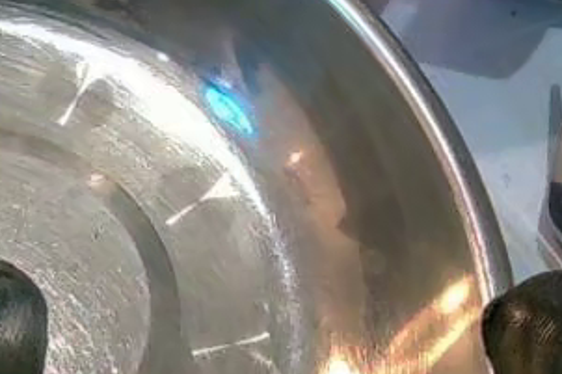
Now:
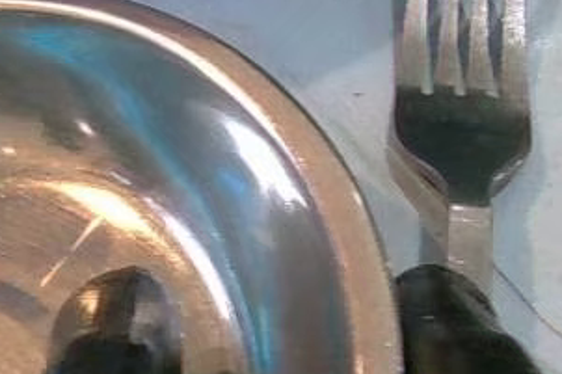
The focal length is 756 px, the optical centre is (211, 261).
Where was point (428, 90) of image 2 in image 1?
out of view
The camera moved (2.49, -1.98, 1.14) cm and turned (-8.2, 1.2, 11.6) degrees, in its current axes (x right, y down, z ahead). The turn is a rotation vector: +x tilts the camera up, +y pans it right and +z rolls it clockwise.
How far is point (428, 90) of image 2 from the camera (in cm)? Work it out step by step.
In image 1: out of view, so can't triangulate
Estimated depth: about 13.5 cm
